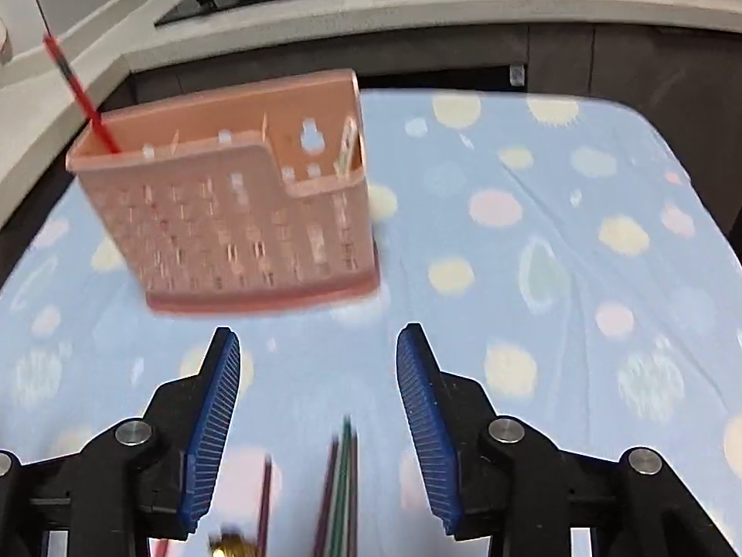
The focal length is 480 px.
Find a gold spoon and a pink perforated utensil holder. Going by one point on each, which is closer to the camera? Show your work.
Gold spoon: at (235, 553), depth ≈ 20.8 cm
Pink perforated utensil holder: at (222, 200), depth ≈ 28.0 cm
Depths: 20.8 < 28.0
Closer: gold spoon
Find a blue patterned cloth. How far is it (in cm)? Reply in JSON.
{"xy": [556, 256], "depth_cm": 33.5}
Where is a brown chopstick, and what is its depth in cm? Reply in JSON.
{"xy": [329, 480], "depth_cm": 24.5}
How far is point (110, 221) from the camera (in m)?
0.302
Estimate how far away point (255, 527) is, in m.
0.228
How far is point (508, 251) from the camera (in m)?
0.348
